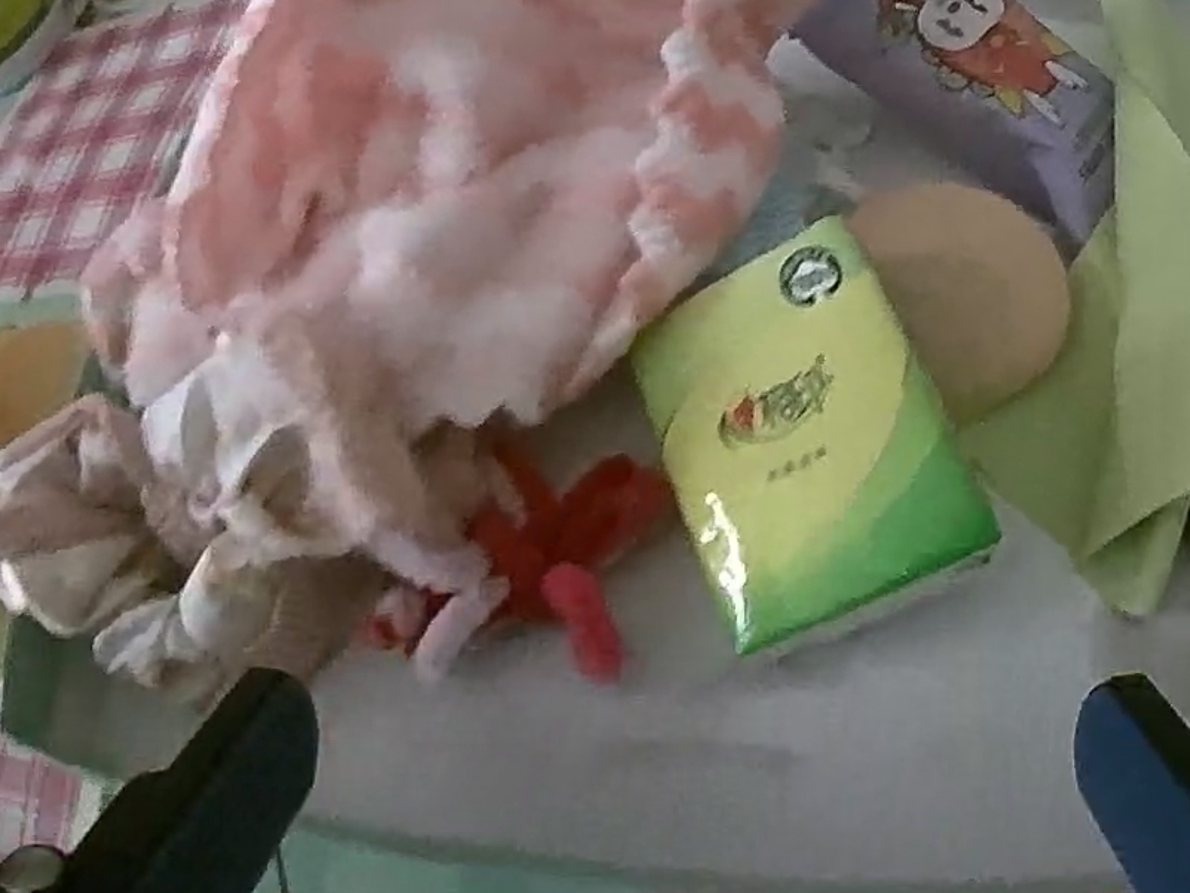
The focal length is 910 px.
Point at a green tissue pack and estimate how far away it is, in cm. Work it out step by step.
Pixel: (807, 433)
Endpoints: (723, 278), (875, 602)
Span in pixels = √((875 - 723)² + (602 - 278)²) = 358 px
Physical span ≈ 6.0 cm
Distance = focal length × physical span / span in pixels = 910 × 6.0 / 358 = 15.3 cm
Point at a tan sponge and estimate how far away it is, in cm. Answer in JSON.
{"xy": [970, 299], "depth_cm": 17.1}
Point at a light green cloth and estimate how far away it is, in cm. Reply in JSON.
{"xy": [1164, 314], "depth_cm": 15.7}
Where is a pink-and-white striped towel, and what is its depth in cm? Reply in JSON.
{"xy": [450, 165], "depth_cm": 15.5}
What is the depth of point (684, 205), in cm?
15.4
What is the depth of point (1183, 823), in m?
0.074
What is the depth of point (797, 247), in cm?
15.4
